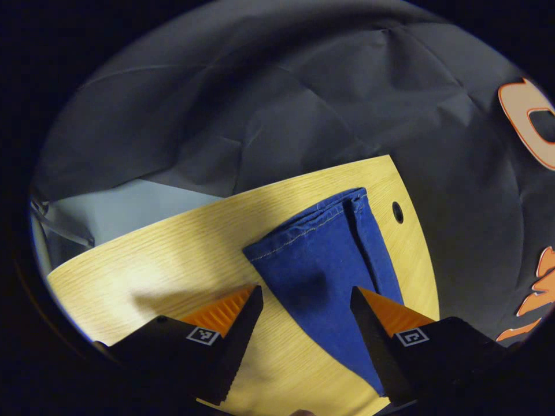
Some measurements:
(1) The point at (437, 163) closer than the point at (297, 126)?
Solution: Yep.
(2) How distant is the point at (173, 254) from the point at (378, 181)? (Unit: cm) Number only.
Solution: 39.4
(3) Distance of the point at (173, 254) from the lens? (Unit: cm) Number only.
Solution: 12.9
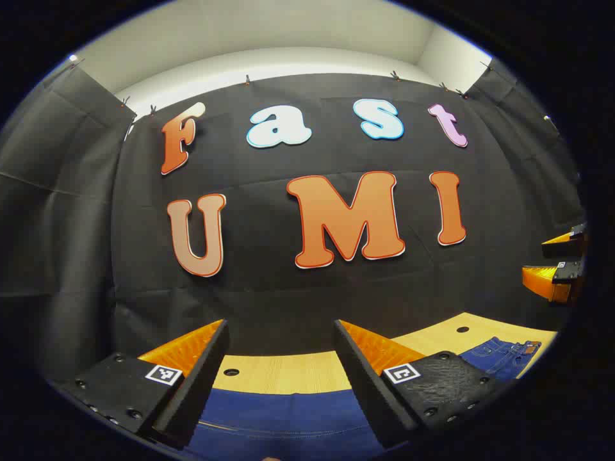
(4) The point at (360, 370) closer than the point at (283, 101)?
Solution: Yep.
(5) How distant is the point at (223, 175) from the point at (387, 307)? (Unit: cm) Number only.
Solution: 82.2
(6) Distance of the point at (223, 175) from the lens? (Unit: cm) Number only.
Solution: 69.1
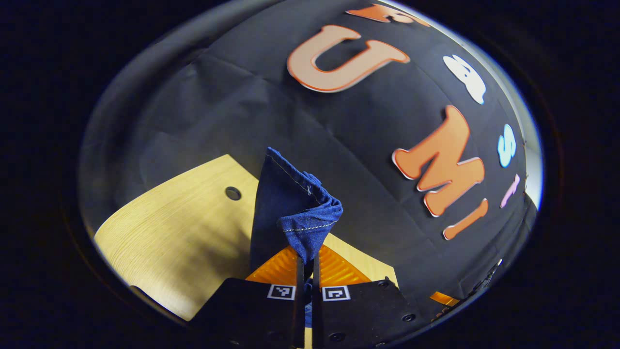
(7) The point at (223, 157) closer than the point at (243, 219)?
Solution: Nope.
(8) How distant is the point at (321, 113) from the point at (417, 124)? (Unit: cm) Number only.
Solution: 30.2
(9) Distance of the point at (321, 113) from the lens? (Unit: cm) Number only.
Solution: 42.6
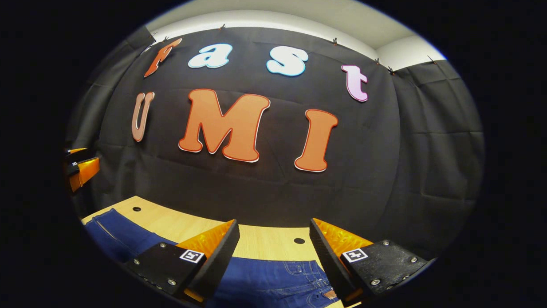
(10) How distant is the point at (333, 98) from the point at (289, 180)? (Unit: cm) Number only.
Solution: 45.0
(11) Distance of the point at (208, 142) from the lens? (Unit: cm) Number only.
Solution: 54.9
